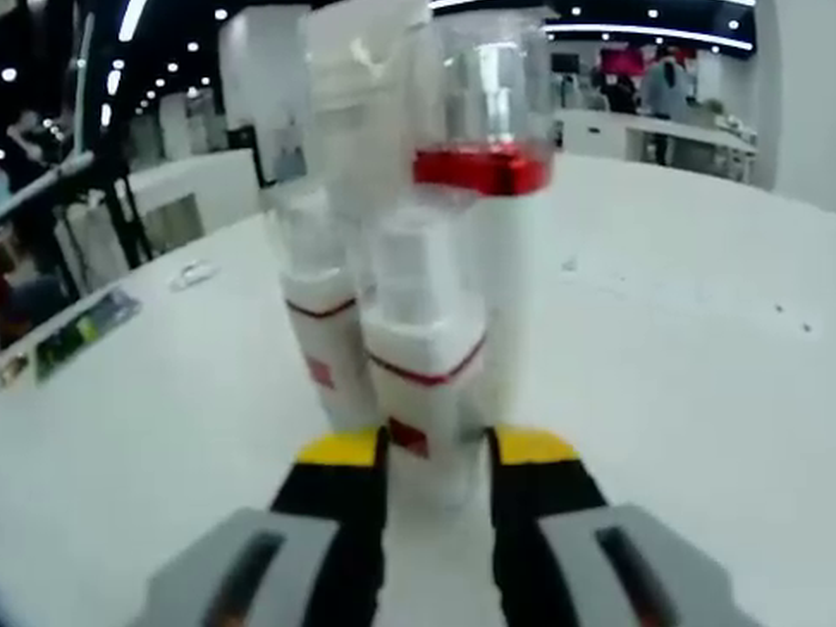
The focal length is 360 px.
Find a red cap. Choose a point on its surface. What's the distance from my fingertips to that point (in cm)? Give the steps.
Where the fingertips would meet: pixel (467, 415), depth ≈ 12.8 cm
Red cap: pixel (497, 169), depth ≈ 8.2 cm
Forward = object depth - fingertip depth = 8.2 - 12.8 = -4.6 cm
Right of the fingertips ≈ 0.3 cm
Down from the fingertips ≈ -7.9 cm
Straight-line distance = √(forward² + right² + down²) = √((-4.6)² + 0.3² + (-7.9)²) = 9.1 cm
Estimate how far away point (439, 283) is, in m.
0.083
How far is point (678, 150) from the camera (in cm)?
241.9
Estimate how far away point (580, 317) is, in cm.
23.1
